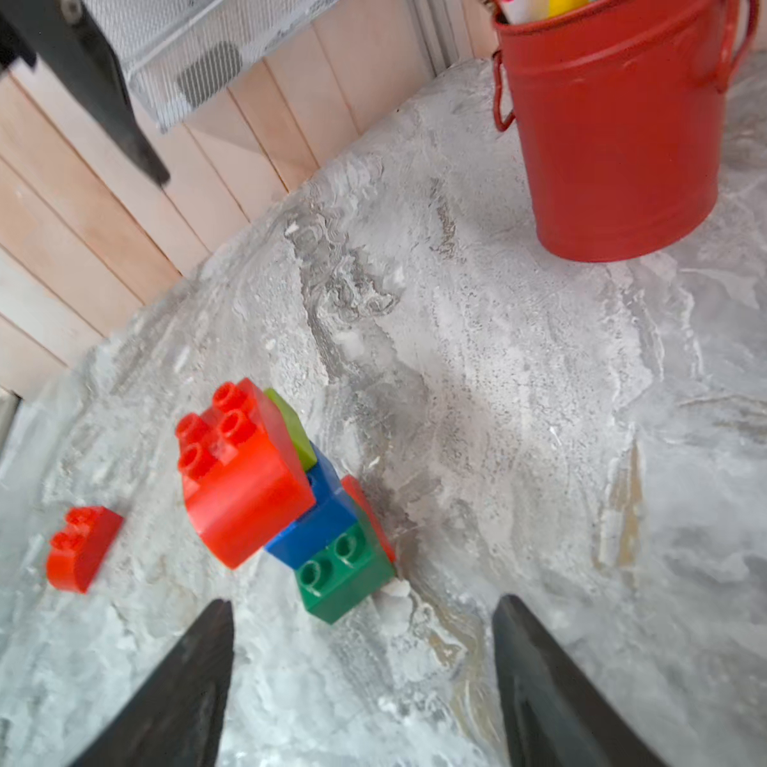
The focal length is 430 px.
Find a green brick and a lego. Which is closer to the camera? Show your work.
Green brick: pixel (350, 568), depth ~ 15.7 cm
Lego: pixel (82, 541), depth ~ 28.8 cm
Compare the depths: 15.7 < 28.8
Closer to the camera: green brick
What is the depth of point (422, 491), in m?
0.21
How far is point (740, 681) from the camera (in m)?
0.12
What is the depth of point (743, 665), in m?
0.12
